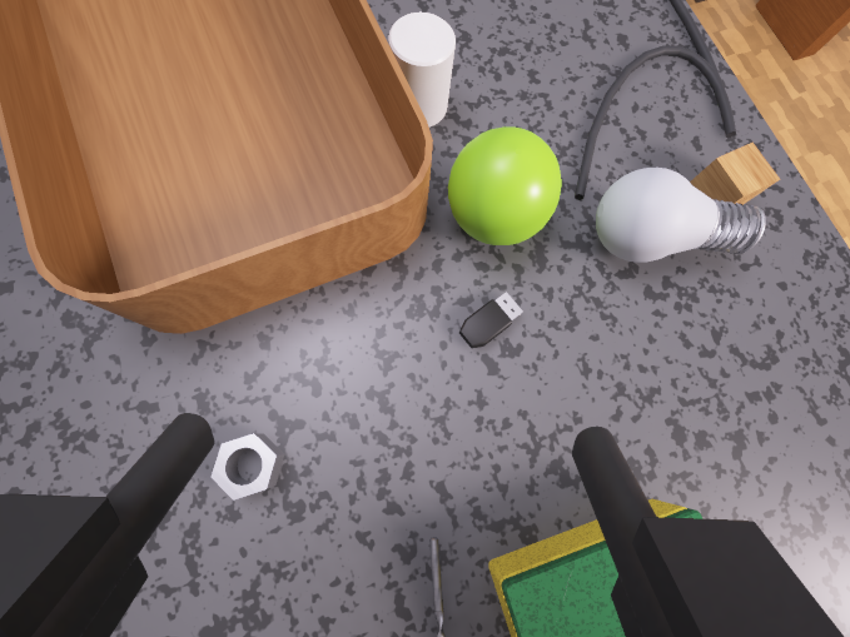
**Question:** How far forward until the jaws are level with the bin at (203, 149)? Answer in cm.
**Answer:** 17.2 centimetres

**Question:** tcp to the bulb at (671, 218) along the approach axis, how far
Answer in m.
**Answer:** 0.119 metres

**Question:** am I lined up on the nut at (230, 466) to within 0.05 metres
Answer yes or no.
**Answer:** no

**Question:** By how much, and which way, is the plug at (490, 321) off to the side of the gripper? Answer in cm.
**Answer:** right by 3.9 centimetres

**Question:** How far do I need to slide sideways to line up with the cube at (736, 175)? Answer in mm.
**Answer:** right by 173 millimetres

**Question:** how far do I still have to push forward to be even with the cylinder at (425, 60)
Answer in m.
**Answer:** 0.166 metres

